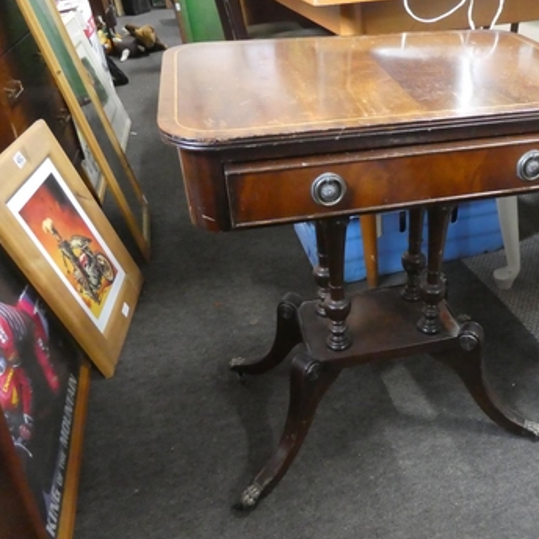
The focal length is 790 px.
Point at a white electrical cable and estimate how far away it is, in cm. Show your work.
Location: (456, 7)
Edges: (405, 5), (502, 3)
Apparent size = sqrt((502 - 405)^2 + (5 - 3)^2) = 97 px
Actual size ≈ 20.4 cm
Depth = focal length * actual size / apparent size = 790 * 20.4 / 97 = 166.1 cm
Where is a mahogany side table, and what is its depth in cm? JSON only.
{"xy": [365, 166], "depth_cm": 110.2}
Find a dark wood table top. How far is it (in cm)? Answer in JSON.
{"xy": [370, 91], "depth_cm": 116.3}
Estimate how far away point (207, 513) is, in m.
1.426
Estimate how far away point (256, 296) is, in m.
1.977
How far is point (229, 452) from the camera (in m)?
1.537
